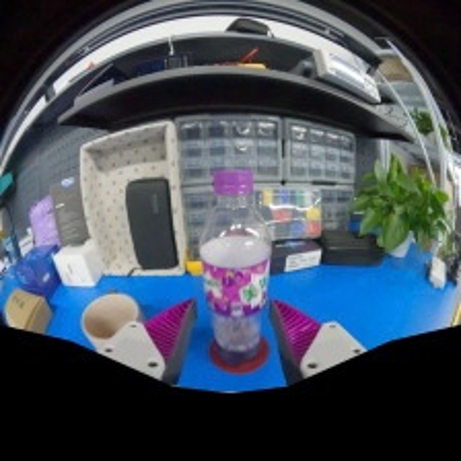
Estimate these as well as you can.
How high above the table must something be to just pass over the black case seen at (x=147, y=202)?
8.6 inches.

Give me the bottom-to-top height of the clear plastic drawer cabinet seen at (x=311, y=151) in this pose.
14.2 inches.

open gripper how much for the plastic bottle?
2.0 inches.

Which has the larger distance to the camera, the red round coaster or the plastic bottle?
The red round coaster.

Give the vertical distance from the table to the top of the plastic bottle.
9.4 inches.

